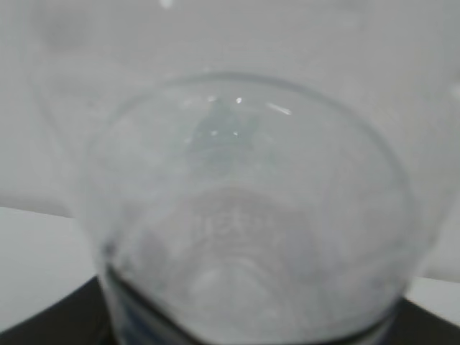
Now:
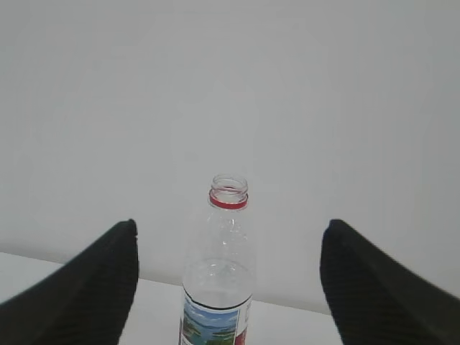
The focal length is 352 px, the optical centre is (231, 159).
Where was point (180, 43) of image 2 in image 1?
out of view
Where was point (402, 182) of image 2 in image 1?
out of view
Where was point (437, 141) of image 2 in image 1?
out of view
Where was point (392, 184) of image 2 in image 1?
out of view
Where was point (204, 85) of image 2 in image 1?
out of view
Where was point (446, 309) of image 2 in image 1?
on the gripper
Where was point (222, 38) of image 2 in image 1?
out of view
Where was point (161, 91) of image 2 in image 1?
out of view
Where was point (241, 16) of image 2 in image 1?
out of view
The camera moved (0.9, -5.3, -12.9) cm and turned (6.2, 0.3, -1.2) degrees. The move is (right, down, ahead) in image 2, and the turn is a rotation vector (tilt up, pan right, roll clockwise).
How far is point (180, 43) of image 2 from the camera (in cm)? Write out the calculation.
In image 1: out of view, so can't triangulate
Depth ≈ 38.4 cm
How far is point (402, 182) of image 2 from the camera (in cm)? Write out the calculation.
In image 1: out of view, so can't triangulate
Depth ≈ 39.8 cm
